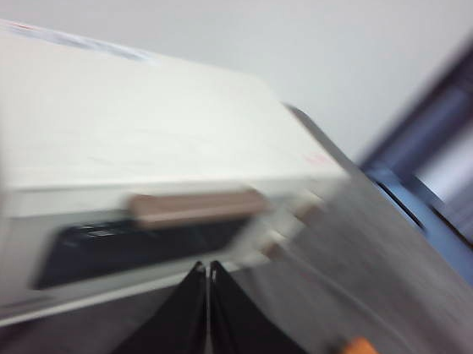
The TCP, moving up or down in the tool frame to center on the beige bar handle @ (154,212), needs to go 1.7 in down.
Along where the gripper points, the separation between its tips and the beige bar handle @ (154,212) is 5.5 in.
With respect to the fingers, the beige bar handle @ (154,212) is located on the left.
